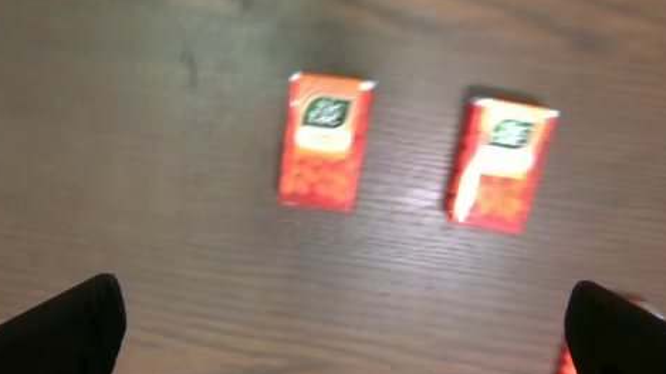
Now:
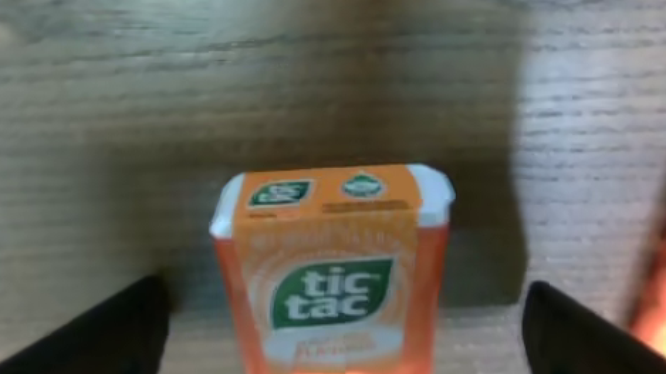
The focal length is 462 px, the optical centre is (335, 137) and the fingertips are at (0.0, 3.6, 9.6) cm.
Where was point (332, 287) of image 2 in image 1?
[327, 110]
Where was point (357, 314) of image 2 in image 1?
[334, 124]
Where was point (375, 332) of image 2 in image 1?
[340, 135]
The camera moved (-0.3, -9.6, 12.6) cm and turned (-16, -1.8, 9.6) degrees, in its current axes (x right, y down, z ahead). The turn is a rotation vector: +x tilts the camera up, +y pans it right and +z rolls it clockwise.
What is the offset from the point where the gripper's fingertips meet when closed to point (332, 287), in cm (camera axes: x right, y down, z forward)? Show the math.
Match in image 1: (327, 110)
Lens distortion: small
With the camera's turn undone = (327, 110) rotated by (16, 1.8, -9.6) degrees = (326, -24)
Parallax in y = -24 - 287 = -311 px
Pixels from centre = -24 - 137 = -161 px
Depth = (focal length * move down - pixels from centre * move ahead) / parallax = (462 * (-9.6) - (-161) * 12.6) / (-311) = (-4435.2 - (-2028.6)) / (-311) = -2406.6 / (-311) = 7.7 cm
Right of the camera = (x - centre x) * depth / focal length = (332 - 335) * 7.7 / 462 = -0.1 cm
Down from the camera = (y - centre y) * depth / focal length = (287 - 137) * 7.7 / 462 = 2.5 cm
From the fingertips = (right, down, depth) - fingertips = (-0.1, 2.5, 7.7) - (0.0, 3.6, 9.6) = (-0.1, -1.1, -1.9) cm
Would closing now pinch that exact spot? maybe
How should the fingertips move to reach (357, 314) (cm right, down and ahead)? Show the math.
Match in image 1: (334, 124)
Lens distortion: small
With the camera's turn undone = (334, 124) rotated by (16, 1.8, -9.6) degrees = (335, -10)
Parallax in y = -10 - 314 = -324 px
Pixels from centre = -10 - 137 = -147 px
Depth = (focal length * move down - pixels from centre * move ahead) / parallax = (462 * (-9.6) - (-147) * 12.6) / (-324) = (-4435.2 - (-1852.2)) / (-324) = -2583 / (-324) = 8.0 cm
Right of the camera = (x - centre x) * depth / focal length = (357 - 335) * 8.0 / 462 = 0.4 cm
Down from the camera = (y - centre y) * depth / focal length = (314 - 137) * 8.0 / 462 = 3.1 cm
From the fingertips = (right, down, depth) - fingertips = (0.4, 3.1, 8.0) - (0.0, 3.6, 9.6) = (0.4, -0.5, -1.6) cm
Would closing now pinch that exact spot? maybe
